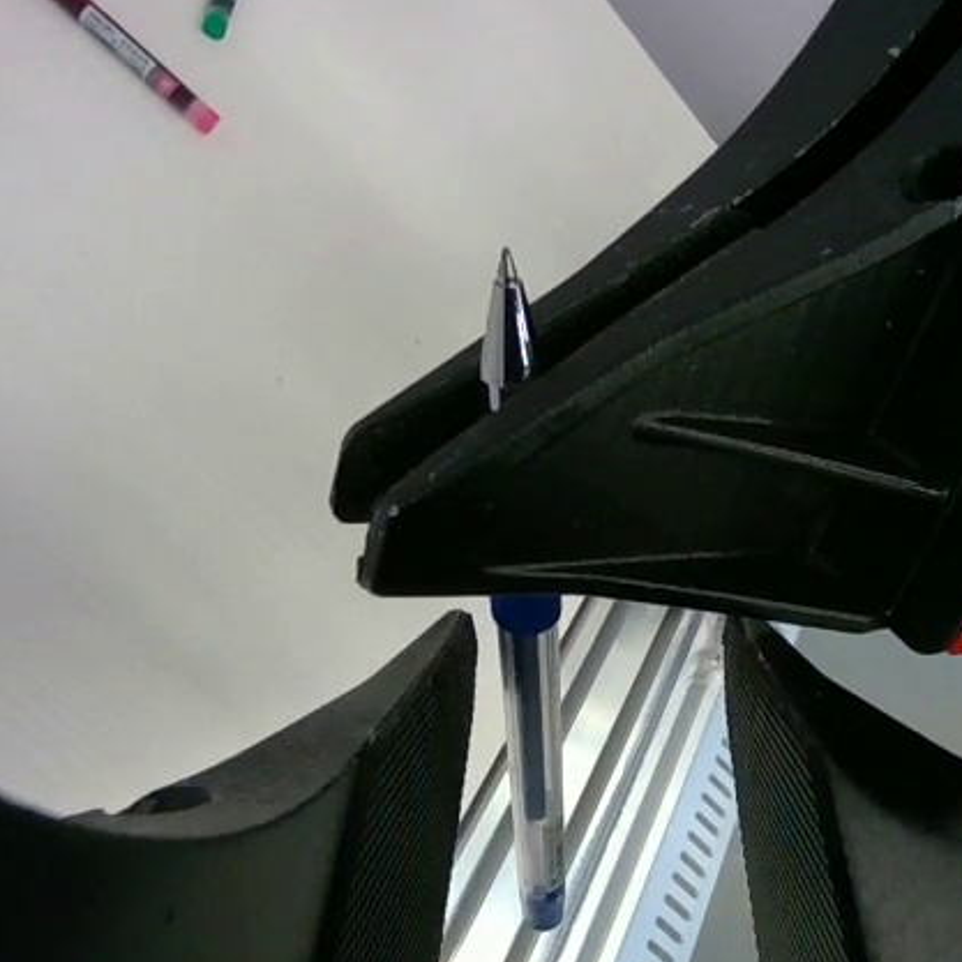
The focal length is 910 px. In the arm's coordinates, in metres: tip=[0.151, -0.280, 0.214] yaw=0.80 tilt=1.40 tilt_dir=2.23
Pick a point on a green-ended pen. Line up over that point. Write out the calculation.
Green-ended pen: pixel (222, 19)
Going straight down, the gripper lands at: (591, 626)
Gap right in the image ≈ -0.058 m
Gap up in the image ≈ 0.320 m
Image right, in the arm's axes = (cos(yaw), sin(yaw)) = (cos(0.80), sin(0.80)) = (0.697, 0.717)
Image up, in the arm's axes = (-sin(yaw), cos(yaw)) = (-0.717, 0.697)
Move = gap right * image right + gap up * image up = -0.058 * (0.697, 0.717) + 0.320 * (-0.717, 0.697) = (-0.270, 0.181) m
New position = tip + move = (0.151, -0.280) + (-0.270, 0.181) = (-0.119, -0.099) m
Length of the move = sqrt((-0.270)^2 + 0.181^2) = 0.325 m
Lined up to begin with (within 0.02 m)? 0.325 >= 0.02, so no
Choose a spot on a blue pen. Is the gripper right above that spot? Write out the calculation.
Blue pen: pixel (529, 619)
Going straight down, the gripper lands at: (591, 626)
Gap right in the image ≈ -0.014 m
Gap up in the image ≈ -0.003 m
Image right, in the arm's axes = (cos(yaw), sin(yaw)) = (cos(0.80), sin(0.80)) = (0.697, 0.717)
Image up, in the arm's axes = (-sin(yaw), cos(yaw)) = (-0.717, 0.697)
Move = gap right * image right + gap up * image up = -0.014 * (0.697, 0.717) + (-0.003) * (-0.717, 0.697) = (-0.008, -0.012) m
New position = tip + move = (0.151, -0.280) + (-0.008, -0.012) = (0.143, -0.292) m
Length of the move = sqrt((-0.008)^2 + (-0.012)^2) = 0.014 m
Lined up (within 0.02 m)? 0.014 < 0.02, so yes
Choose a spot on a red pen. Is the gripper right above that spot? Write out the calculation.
Red pen: pixel (164, 77)
Going straight down, the gripper lands at: (591, 626)
Gap right in the image ≈ -0.071 m
Gap up in the image ≈ 0.271 m
Image right, in the arm's axes = (cos(yaw), sin(yaw)) = (cos(0.80), sin(0.80)) = (0.697, 0.717)
Image up, in the arm's axes = (-sin(yaw), cos(yaw)) = (-0.717, 0.697)
Move = gap right * image right + gap up * image up = -0.071 * (0.697, 0.717) + 0.271 * (-0.717, 0.697) = (-0.244, 0.138) m
New position = tip + move = (0.151, -0.280) + (-0.244, 0.138) = (-0.093, -0.142) m
Length of the move = sqrt((-0.244)^2 + 0.138^2) = 0.280 m
Lined up (within 0.02 m)? 0.280 >= 0.02, so no
